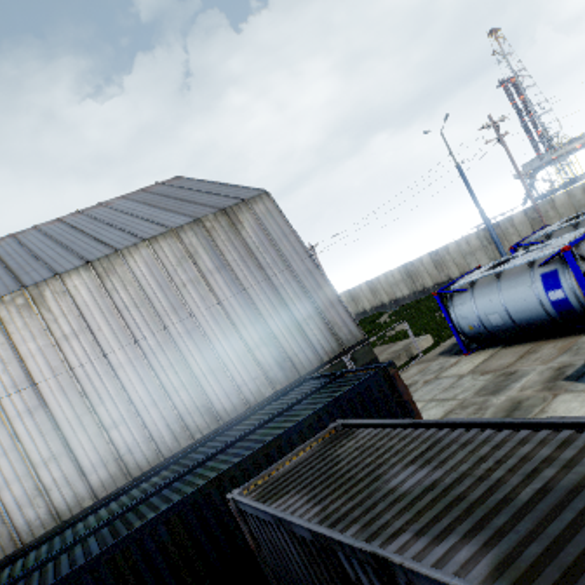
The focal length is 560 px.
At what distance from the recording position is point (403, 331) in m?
36.1

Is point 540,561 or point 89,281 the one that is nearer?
point 540,561

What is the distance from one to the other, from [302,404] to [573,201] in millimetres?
27680

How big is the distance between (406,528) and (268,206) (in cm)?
2578

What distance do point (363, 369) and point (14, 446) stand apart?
50.6 feet

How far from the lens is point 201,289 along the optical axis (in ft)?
89.6

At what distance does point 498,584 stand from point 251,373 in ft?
73.7

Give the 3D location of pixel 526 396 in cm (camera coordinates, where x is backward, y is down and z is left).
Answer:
(-1550, 298, -669)

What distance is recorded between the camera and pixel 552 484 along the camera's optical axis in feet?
16.5

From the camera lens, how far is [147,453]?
23598 millimetres

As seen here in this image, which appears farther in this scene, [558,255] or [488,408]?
[558,255]

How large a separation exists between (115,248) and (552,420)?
2415 cm

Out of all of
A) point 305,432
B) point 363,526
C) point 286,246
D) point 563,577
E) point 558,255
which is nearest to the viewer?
point 563,577

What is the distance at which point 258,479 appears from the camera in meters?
9.87

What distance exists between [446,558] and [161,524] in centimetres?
769

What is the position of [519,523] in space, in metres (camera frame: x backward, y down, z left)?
(-4.70, 2.00, -1.97)

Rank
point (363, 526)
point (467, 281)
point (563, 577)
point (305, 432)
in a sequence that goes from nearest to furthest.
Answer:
point (563, 577)
point (363, 526)
point (305, 432)
point (467, 281)

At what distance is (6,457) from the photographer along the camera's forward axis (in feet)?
72.9

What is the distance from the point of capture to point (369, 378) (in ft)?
44.2

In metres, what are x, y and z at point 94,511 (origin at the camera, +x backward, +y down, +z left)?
(-15.18, 5.89, 5.27)

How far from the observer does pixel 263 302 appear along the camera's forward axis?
91.6 ft

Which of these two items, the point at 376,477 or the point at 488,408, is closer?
the point at 376,477

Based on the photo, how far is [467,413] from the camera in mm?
16596
